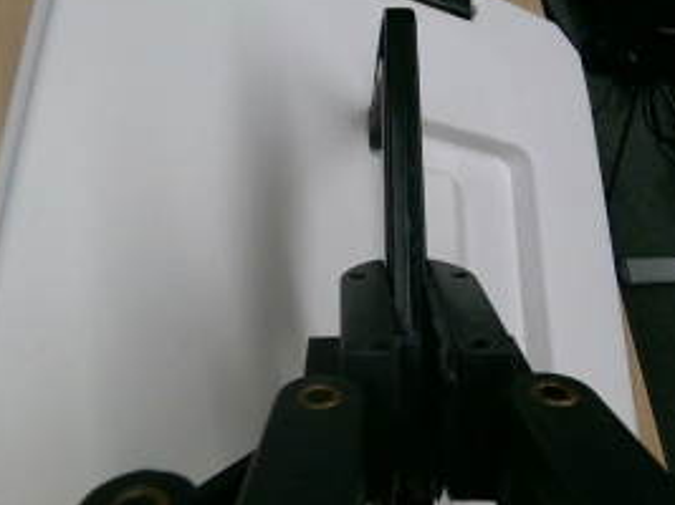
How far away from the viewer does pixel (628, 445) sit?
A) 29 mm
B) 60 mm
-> B
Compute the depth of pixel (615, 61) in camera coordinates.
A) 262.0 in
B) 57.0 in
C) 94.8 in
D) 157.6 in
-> B
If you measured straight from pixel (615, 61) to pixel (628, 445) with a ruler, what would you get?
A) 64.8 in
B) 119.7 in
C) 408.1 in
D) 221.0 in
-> A
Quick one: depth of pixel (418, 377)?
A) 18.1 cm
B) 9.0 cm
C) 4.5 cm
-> B
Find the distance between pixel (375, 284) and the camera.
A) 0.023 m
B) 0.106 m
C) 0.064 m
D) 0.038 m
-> B
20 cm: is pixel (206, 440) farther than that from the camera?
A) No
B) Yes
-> A
